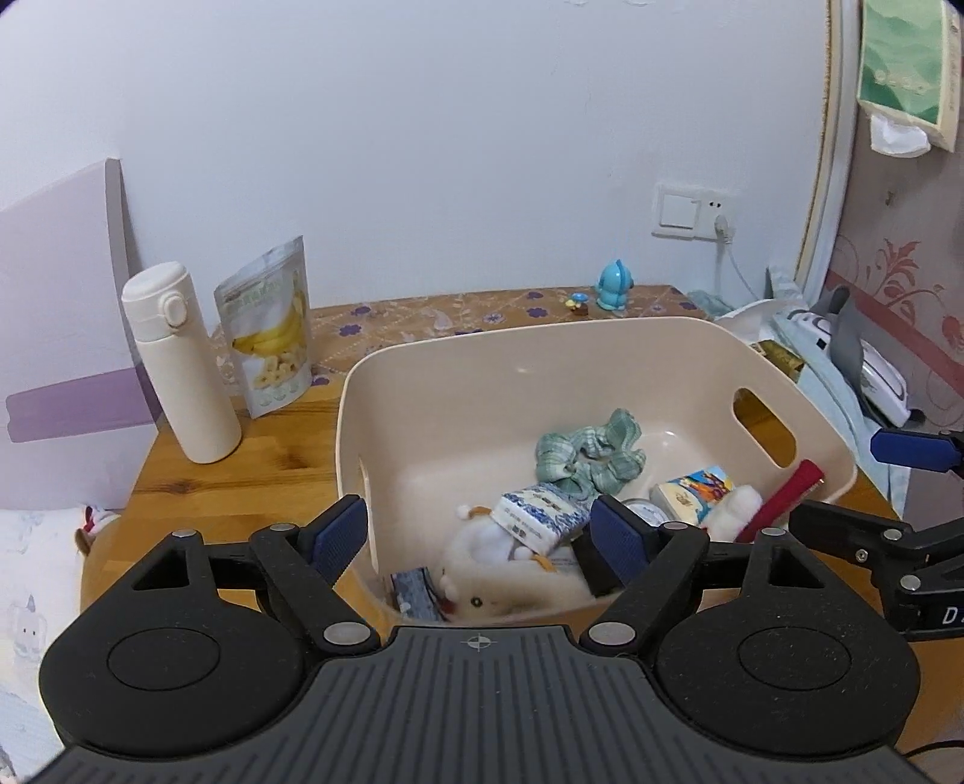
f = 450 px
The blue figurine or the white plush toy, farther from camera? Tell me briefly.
Farther: the blue figurine

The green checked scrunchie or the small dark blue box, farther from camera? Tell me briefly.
Farther: the green checked scrunchie

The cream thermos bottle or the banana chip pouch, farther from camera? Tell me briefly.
Farther: the banana chip pouch

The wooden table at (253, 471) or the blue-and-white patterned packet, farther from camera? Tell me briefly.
Farther: the wooden table

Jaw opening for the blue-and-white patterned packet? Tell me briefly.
roughly 4.8 cm

